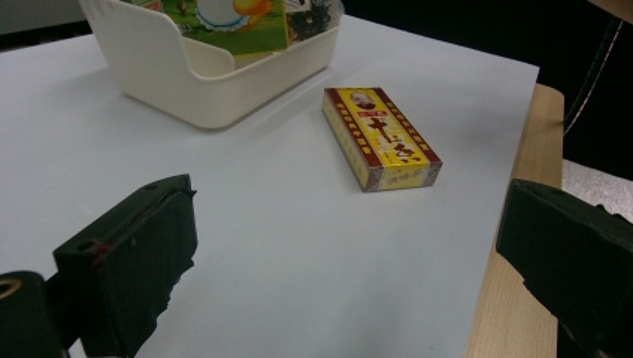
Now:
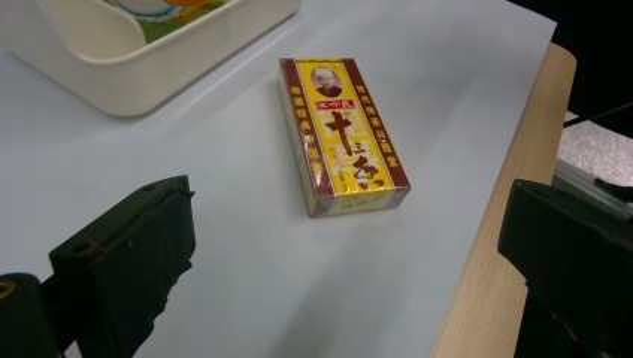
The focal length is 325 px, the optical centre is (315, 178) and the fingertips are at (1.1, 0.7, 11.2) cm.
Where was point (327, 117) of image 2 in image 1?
[368, 121]
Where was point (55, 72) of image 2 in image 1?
[162, 97]
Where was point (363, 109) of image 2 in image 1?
[394, 116]
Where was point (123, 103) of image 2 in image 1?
[212, 115]
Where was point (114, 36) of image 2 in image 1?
[212, 65]
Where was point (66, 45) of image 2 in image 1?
[187, 63]
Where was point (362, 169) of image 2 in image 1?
[401, 151]
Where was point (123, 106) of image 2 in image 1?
[211, 118]
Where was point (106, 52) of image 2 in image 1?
[210, 73]
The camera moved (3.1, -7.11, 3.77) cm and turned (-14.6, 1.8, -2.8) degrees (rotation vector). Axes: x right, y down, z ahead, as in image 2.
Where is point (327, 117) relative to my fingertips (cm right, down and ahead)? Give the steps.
In image 1: (368, 121)
Lens distortion: small
Without the rotation = (368, 121) rotated by (14.6, -1.8, 2.8) degrees = (366, 33)
Shift in y = 33 − 117 = -84 px
Pixels from centre = 33 − 178 = -145 px
Depth = (focal length × move down − pixels from centre × move ahead) ÷ shift = (325 × (-7.11) − (-145) × 3.77) ÷ (-84) = (-2310.75 − (-546.65)) ÷ (-84) = -1764.1 ÷ (-84) = 21.0 cm
Right of the camera = (x − centre x) × depth ÷ focal length = (327 − 315) × 21.0 ÷ 325 = 0.8 cm
Down from the camera = (y − centre y) × depth ÷ focal length = (117 − 178) × 21.0 ÷ 325 = -3.9 cm
From the fingertips = (right, down, depth) − fingertips = (0.8, -3.9, 21.0) − (1.1, 0.7, 11.2) = (-0.3, -4.6, 9.8) cm
Would closing now pinch that exact spot? no
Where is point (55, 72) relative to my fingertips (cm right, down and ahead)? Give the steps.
In image 1: (162, 97)
Lens distortion: small
Without the rotation = (162, 97) rotated by (14.6, -1.8, 2.8) degrees = (138, -10)
Shift in x = 138 − 55 = 83 px
Pixels from centre = 138 − 315 = -177 px
Depth = (focal length × move right − pixels from centre × move ahead) ÷ shift = (325 × 3.1 − (-177) × 3.77) ÷ 83 = (1007.5 − (-667.29)) ÷ 83 = 1674.79 ÷ 83 = 20.2 cm
Right of the camera ≈ -16.3 cm
Down from the camera ≈ -6.7 cm
From the fingertips = (right, down, depth) − fingertips = (-16.3, -6.7, 20.2) − (1.1, 0.7, 11.2) = (-17.4, -7.4, 9.0) cm
Would closing now pinch that exact spot? no
